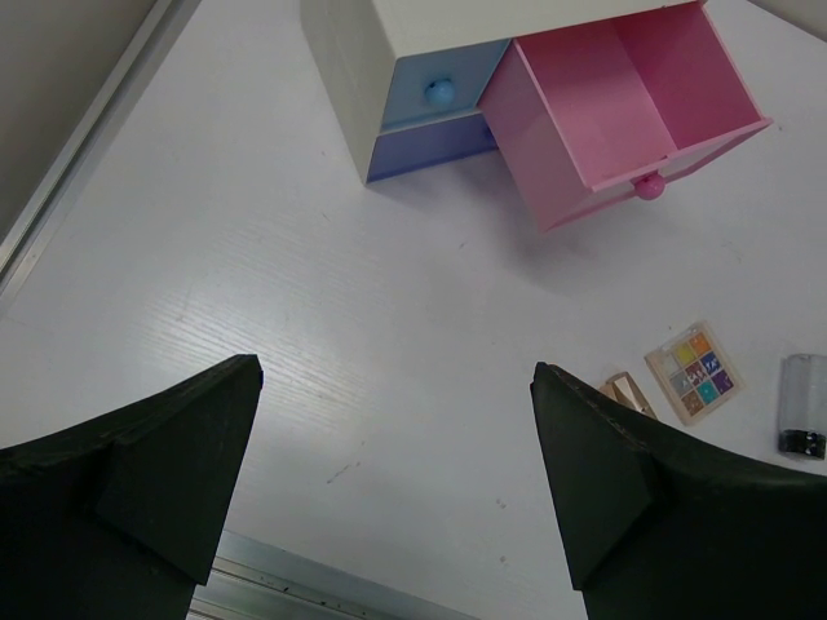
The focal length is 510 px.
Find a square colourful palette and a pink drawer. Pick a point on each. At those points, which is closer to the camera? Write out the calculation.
Square colourful palette: at (693, 371), depth ≈ 45.0 cm
Pink drawer: at (607, 110), depth ≈ 38.4 cm
Depths: 38.4 < 45.0
Closer to the camera: pink drawer
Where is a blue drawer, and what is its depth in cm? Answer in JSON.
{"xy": [429, 145], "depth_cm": 39.8}
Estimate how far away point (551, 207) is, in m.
0.335
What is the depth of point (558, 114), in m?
0.373
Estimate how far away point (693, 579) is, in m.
0.067
